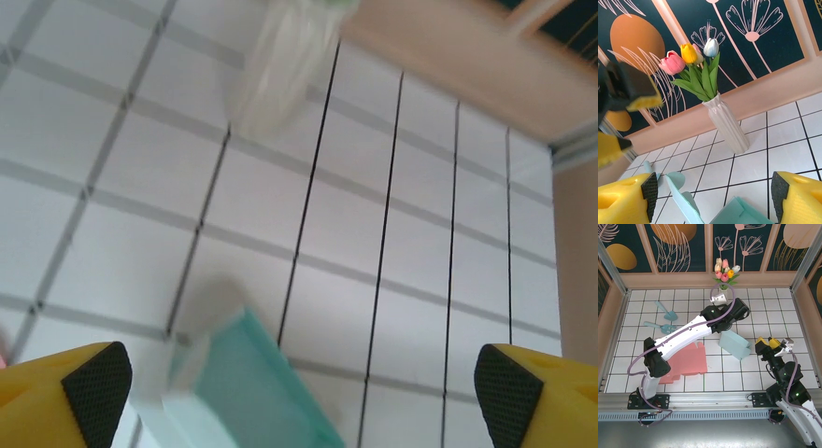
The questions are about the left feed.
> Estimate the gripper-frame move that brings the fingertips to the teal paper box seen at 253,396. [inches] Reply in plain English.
That's 2 inches to the left, 8 inches down and 6 inches forward.
